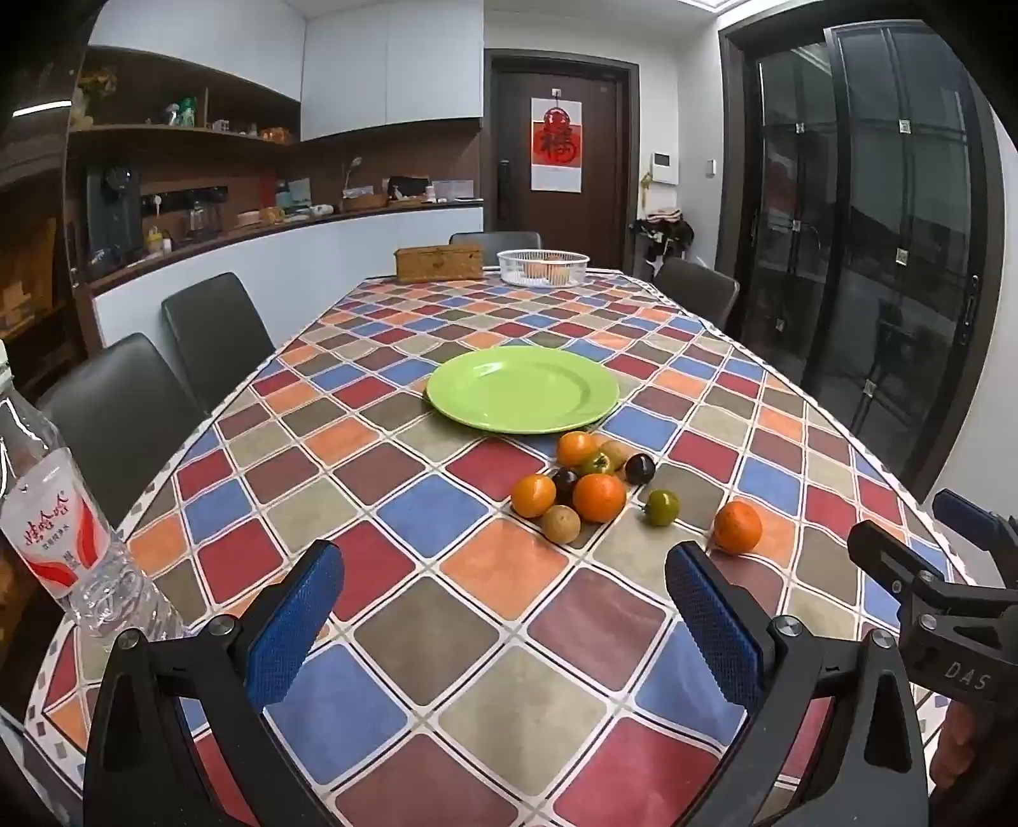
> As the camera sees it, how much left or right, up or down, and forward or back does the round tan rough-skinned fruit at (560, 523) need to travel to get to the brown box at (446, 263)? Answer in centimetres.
Left 20.4 cm; up 55.0 cm; forward 78.3 cm
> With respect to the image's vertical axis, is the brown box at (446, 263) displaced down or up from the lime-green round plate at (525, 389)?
Up
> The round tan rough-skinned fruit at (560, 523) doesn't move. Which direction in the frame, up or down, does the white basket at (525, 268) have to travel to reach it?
Down
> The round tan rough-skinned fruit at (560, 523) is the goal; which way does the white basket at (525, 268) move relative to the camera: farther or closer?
Closer
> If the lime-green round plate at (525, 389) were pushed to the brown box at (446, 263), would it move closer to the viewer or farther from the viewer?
Farther
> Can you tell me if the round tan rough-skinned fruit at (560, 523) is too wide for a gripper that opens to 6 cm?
No
